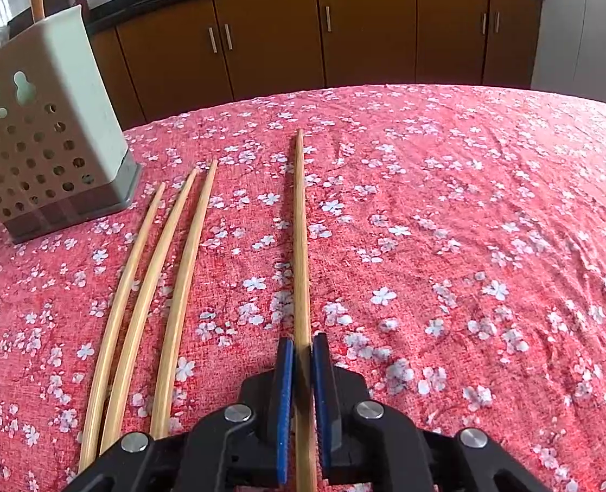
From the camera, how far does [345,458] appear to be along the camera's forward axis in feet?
0.20

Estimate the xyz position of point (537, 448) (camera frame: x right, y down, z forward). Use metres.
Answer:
(0.092, 0.077, 0.089)

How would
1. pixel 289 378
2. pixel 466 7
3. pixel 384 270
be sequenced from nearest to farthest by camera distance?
pixel 289 378, pixel 384 270, pixel 466 7

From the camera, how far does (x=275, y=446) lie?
0.07 m

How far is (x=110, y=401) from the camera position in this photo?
11.4cm

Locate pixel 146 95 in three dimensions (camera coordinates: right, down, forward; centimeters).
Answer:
(-63.5, -62.1, 116.4)

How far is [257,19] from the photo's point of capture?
3.458 ft

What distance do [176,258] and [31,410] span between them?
4.77 inches

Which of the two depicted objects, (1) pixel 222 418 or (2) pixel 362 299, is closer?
(1) pixel 222 418

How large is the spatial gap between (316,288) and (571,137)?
31.5 cm

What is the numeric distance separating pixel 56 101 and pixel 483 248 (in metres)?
0.26

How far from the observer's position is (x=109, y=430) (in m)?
0.11

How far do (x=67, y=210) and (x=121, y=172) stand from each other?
0.05 m

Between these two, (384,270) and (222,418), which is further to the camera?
(384,270)

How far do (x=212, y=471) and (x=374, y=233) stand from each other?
5.63 inches

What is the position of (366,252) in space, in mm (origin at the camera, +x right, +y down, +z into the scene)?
(32, 3, 166)

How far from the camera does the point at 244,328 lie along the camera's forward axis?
14.3cm

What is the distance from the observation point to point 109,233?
200 mm

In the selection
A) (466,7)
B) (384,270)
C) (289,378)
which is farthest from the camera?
(466,7)

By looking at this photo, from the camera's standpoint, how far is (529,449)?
0.09 meters

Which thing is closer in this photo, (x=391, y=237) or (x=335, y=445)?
(x=335, y=445)

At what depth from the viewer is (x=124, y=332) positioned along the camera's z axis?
0.15 m

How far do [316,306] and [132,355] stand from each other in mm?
87
